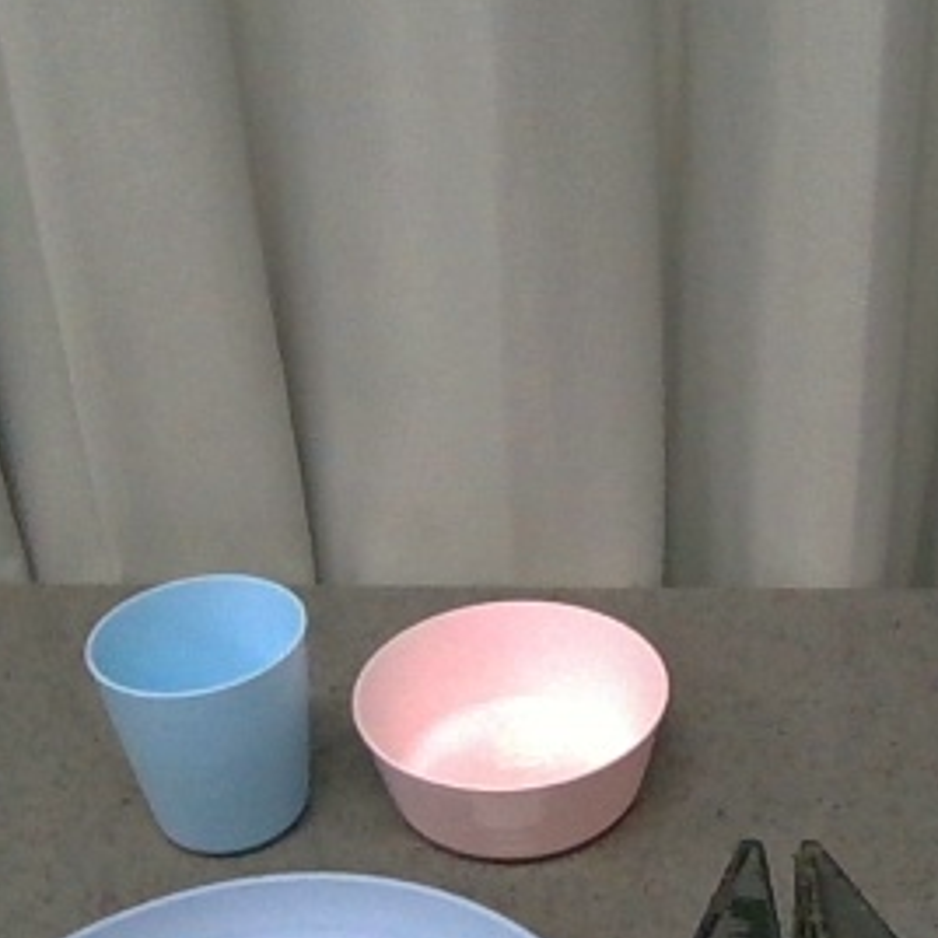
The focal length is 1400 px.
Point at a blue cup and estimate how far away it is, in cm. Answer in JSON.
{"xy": [225, 754], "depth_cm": 48.8}
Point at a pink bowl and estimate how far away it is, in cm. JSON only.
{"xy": [505, 719], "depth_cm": 58.2}
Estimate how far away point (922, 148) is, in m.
0.600
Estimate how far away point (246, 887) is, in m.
0.461
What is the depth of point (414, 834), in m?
0.530
